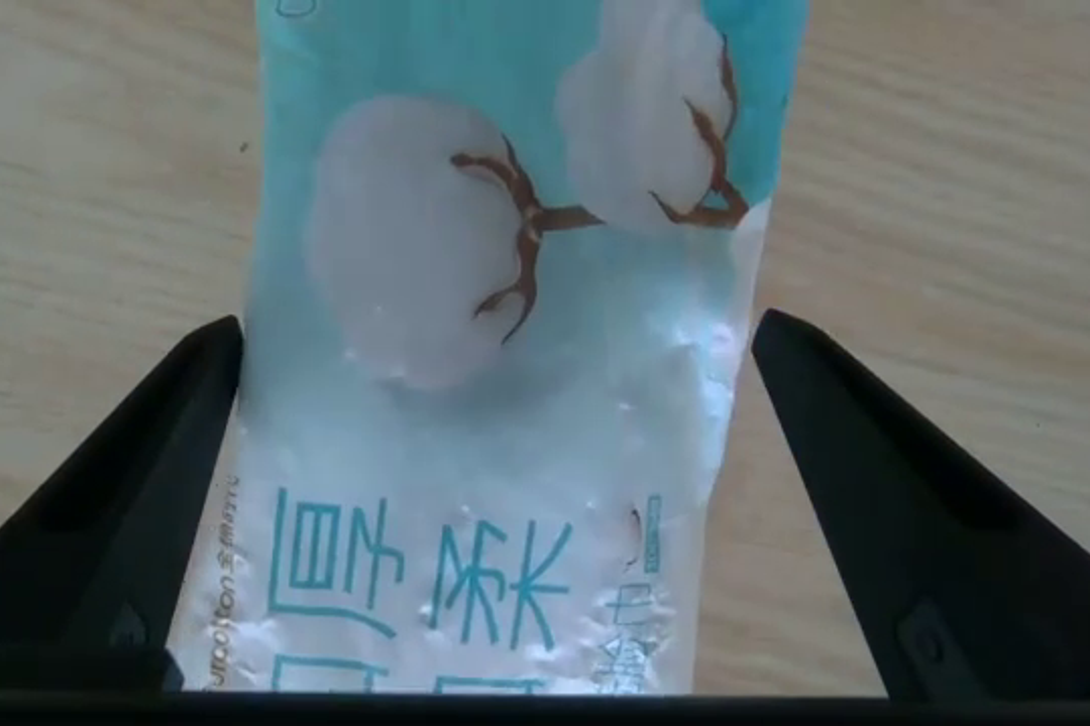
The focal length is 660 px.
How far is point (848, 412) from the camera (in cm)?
9.5
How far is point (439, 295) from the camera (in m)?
0.106
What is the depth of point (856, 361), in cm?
10.0
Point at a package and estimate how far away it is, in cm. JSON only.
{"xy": [523, 144], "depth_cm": 10.2}
